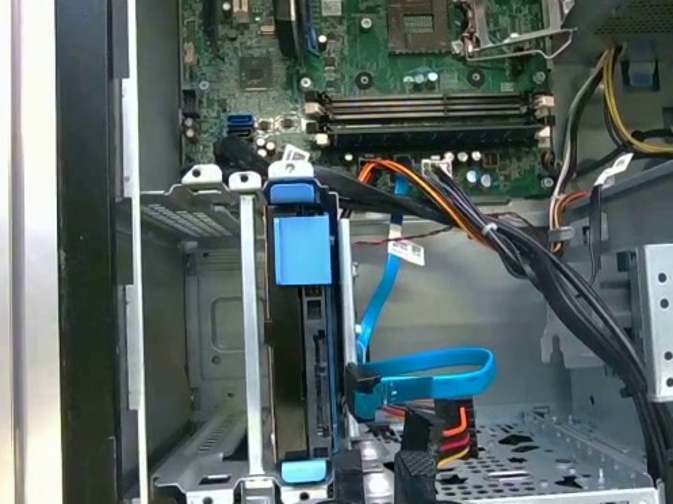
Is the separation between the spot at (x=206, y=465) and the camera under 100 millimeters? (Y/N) N
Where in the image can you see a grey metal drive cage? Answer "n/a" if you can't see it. (x=209, y=344)
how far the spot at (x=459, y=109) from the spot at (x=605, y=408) about 207 millimeters
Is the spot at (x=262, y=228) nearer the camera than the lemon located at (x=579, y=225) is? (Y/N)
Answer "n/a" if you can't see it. n/a
